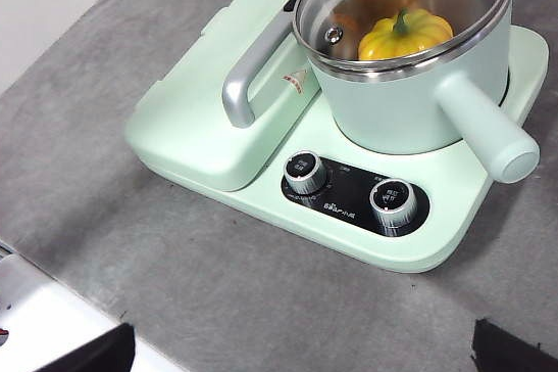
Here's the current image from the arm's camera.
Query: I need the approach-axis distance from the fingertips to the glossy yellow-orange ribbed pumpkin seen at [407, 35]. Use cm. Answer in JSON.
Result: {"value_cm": 30.4}
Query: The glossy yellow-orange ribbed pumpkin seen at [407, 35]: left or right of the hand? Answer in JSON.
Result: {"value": "right"}
